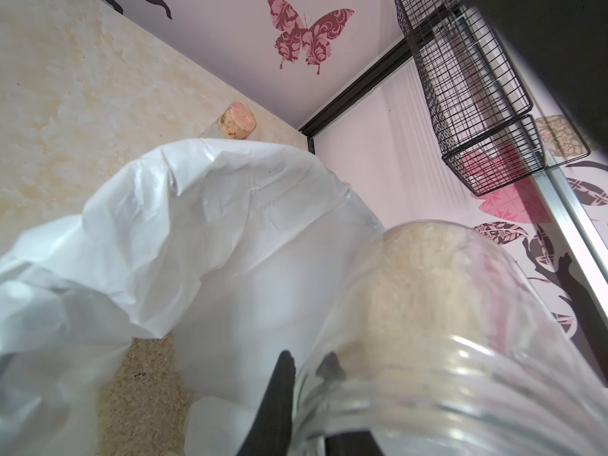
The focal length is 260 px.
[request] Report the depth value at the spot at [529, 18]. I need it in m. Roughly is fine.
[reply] It's about 0.41 meters away.
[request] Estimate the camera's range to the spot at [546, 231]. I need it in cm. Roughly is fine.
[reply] It's roughly 37 centimeters from the lens.
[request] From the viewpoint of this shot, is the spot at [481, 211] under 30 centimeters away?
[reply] nope
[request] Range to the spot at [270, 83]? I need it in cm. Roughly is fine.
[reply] Estimated at 62 centimeters.
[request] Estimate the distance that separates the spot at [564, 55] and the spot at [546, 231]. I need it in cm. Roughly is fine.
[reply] It comes to 25 centimeters.
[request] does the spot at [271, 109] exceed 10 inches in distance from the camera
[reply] yep
